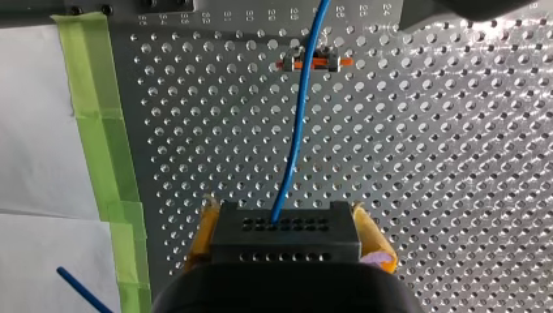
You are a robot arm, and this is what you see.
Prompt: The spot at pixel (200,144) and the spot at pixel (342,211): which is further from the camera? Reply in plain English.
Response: The spot at pixel (200,144), by depth.

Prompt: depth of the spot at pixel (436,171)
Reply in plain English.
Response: Somewhere near 388 mm.

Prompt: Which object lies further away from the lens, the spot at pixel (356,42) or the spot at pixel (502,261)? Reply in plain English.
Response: The spot at pixel (502,261).

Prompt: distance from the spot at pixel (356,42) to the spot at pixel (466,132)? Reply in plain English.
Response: Roughly 134 mm in a straight line.

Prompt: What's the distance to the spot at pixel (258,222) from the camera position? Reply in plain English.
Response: 115 mm or so.

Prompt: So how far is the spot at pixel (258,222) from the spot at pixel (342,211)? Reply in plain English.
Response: Just about 25 mm.

